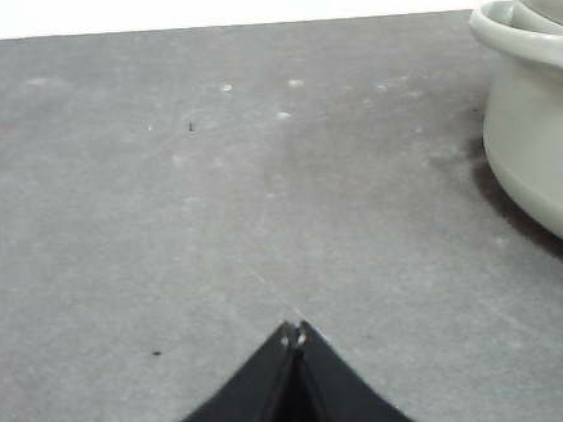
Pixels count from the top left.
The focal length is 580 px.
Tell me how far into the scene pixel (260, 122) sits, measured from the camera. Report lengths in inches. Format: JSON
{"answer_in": 18.8}

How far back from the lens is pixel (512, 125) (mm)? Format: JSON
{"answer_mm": 320}

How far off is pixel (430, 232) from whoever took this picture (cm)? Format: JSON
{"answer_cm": 34.4}

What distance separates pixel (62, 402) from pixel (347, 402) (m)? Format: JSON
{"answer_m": 0.202}

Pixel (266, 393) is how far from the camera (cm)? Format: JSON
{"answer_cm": 9.5}

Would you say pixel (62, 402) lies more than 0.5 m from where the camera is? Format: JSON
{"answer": false}

